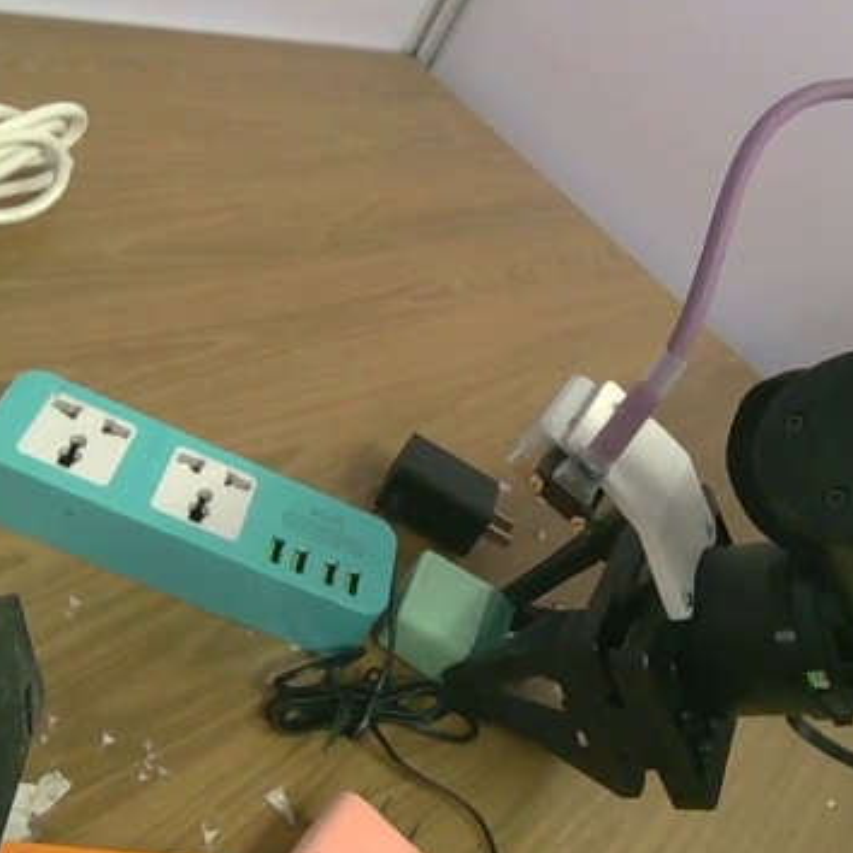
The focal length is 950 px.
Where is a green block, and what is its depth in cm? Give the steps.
Pixel: (451, 615)
Endpoints: (419, 668), (473, 577)
Span in the image = √((473 - 419)² + (668 - 577)²) = 106 px
Actual span ≈ 4.2 cm
Distance from the camera = focal length × actual span / span in the image = 950 × 4.2 / 106 = 37.6 cm
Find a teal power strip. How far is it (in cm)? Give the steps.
Pixel: (66, 466)
Endpoints: (152, 585), (211, 447)
Span in the image = √((211 - 152)² + (585 - 447)²) = 150 px
Actual span ≈ 5.4 cm
Distance from the camera = focal length × actual span / span in the image = 950 × 5.4 / 150 = 34.2 cm
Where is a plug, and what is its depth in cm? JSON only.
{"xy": [437, 495], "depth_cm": 42.0}
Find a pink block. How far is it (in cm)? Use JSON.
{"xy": [350, 844], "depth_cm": 28.0}
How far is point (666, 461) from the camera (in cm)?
31.9
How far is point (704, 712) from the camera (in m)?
0.31
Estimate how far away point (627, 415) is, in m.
0.30
